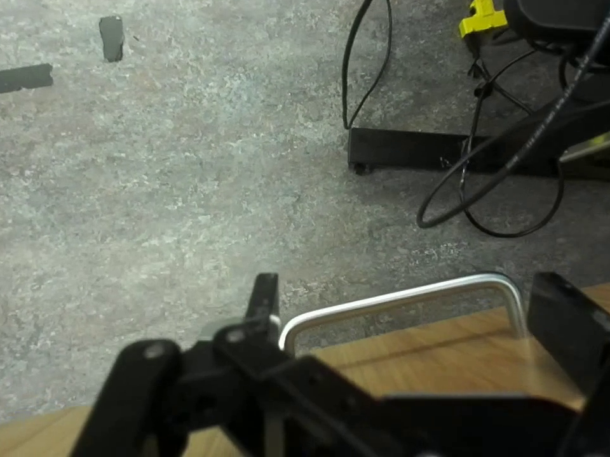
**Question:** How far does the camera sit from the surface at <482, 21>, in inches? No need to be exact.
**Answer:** Close to 36 in.

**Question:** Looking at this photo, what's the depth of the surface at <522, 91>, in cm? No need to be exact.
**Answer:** Roughly 95 cm from the viewpoint.

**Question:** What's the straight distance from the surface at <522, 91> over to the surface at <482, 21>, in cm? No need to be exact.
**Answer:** My estimate is 16 cm.

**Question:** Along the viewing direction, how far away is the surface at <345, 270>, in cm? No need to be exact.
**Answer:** That's 92 cm.

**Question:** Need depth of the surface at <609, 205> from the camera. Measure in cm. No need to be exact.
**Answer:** Approximately 93 cm.

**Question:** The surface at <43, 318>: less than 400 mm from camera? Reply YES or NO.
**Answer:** NO

